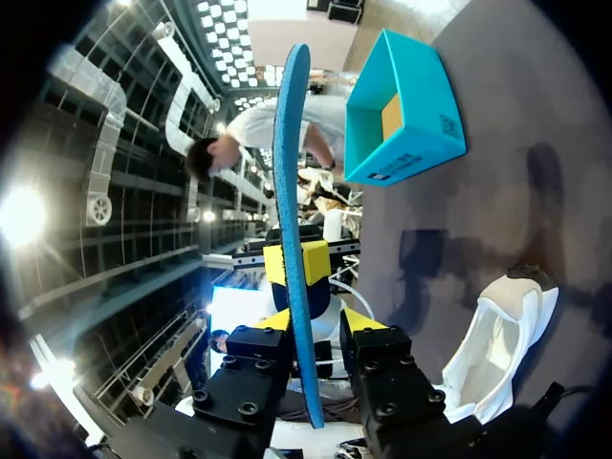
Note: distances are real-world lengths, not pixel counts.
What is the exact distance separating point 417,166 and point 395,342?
42.0 centimetres

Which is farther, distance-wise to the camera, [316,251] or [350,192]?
[350,192]

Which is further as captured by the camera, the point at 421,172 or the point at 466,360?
the point at 421,172

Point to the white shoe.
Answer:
(502, 335)

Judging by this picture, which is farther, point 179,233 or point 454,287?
point 179,233

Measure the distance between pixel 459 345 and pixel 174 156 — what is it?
251.12 inches

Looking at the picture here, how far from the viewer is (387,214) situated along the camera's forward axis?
1.994ft

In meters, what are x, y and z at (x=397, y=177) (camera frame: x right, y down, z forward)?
(0.206, -0.153, 0.492)

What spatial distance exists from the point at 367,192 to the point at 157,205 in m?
5.54

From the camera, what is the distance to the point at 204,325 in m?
5.35

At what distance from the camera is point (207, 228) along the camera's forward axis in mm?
6214

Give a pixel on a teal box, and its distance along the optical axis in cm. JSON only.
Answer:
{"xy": [402, 106], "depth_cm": 24.4}

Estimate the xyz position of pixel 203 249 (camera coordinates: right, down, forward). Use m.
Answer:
(-4.019, 0.479, 6.130)

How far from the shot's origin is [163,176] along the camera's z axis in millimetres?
4014

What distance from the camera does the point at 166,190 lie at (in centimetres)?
424.3

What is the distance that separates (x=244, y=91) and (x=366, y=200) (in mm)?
7208

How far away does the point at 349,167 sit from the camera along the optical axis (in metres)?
0.59

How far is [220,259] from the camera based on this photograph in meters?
6.03

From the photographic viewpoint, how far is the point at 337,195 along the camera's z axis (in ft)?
7.95
